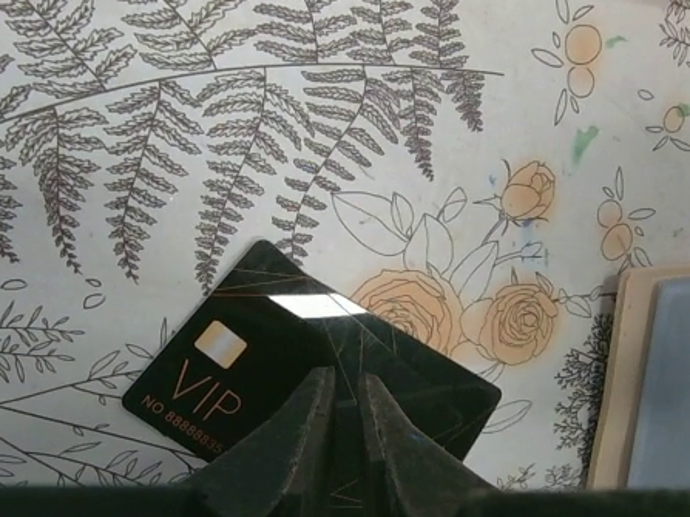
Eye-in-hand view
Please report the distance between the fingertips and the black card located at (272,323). 25 millimetres
